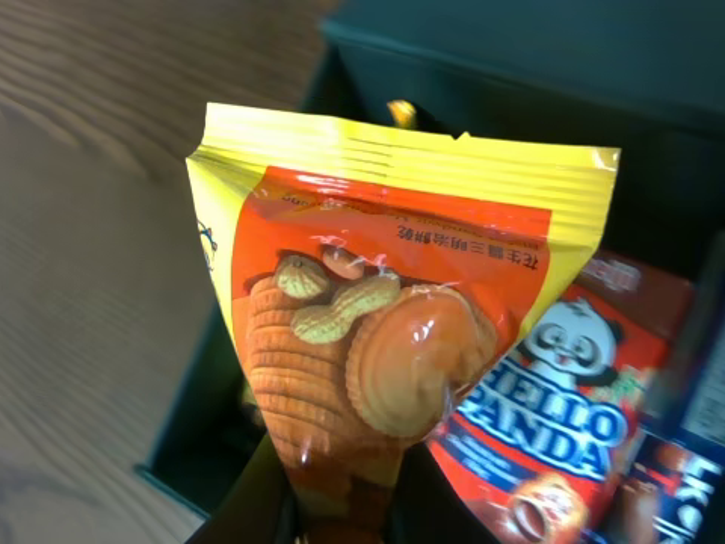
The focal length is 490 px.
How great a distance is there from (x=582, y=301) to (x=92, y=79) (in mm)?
318

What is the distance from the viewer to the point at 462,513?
0.063 metres

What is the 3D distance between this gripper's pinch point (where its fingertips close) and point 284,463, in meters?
0.028

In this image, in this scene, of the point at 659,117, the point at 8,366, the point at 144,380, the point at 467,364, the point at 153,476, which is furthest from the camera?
the point at 8,366

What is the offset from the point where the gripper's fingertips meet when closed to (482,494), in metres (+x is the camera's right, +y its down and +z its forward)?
(0.048, 0.045, 0.081)

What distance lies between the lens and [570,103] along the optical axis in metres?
0.161

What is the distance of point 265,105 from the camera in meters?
0.276

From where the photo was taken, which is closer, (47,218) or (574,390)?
(574,390)

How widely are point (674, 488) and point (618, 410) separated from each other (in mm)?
37

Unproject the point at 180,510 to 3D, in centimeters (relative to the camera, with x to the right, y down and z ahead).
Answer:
(-9.8, 12.8, 25.7)

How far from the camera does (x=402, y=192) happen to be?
0.080 meters

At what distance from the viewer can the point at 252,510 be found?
0.204ft

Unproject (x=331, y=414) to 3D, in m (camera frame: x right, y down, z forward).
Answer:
(-0.004, 0.020, 0.067)

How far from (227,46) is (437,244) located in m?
0.267

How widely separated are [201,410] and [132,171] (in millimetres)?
170

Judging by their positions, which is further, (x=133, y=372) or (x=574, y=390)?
(x=133, y=372)

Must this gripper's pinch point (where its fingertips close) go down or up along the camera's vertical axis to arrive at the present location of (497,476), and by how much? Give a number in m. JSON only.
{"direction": "down", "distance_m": 0.038}

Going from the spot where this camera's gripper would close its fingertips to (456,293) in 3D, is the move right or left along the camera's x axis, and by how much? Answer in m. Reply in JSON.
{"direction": "right", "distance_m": 0.019}

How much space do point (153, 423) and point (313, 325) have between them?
24.1 cm

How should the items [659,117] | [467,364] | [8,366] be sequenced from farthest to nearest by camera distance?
[8,366] → [659,117] → [467,364]

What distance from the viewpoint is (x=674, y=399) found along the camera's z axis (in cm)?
16.1

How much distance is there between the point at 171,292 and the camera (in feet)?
0.902

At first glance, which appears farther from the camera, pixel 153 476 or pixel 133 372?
pixel 133 372

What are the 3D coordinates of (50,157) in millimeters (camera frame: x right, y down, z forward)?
(-206, -75, 310)

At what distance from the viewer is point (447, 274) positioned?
0.071 m

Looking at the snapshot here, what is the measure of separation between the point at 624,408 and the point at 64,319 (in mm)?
299

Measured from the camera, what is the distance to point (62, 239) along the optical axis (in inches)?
11.77
